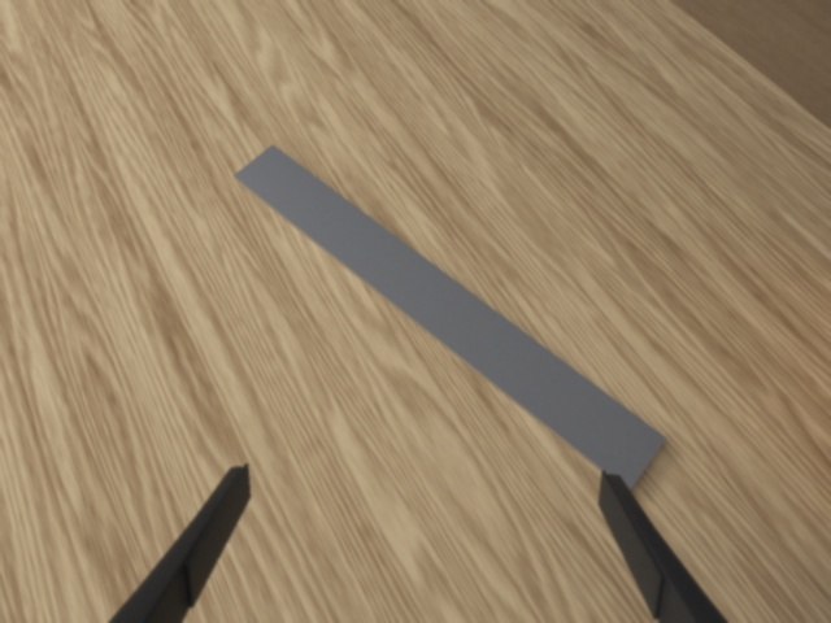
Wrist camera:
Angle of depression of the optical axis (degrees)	65
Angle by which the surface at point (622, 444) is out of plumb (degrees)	90
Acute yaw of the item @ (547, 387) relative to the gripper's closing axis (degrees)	40
